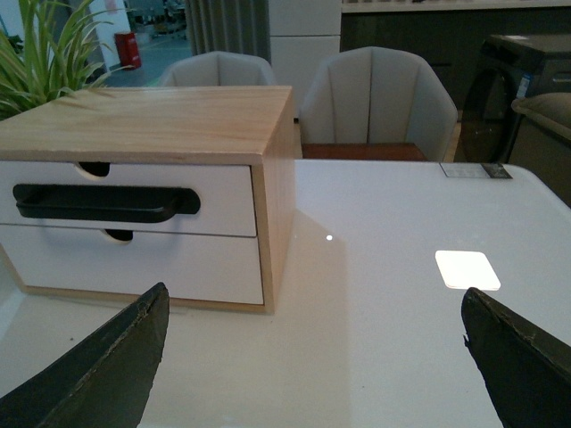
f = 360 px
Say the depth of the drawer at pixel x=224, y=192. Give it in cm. Close to 34.4cm.
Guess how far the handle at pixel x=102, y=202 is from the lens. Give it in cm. Its depth is about 34.4cm.
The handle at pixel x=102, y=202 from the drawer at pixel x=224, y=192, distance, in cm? About 12.0cm apart.
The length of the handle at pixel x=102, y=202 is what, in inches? Best guess, 7.4in.
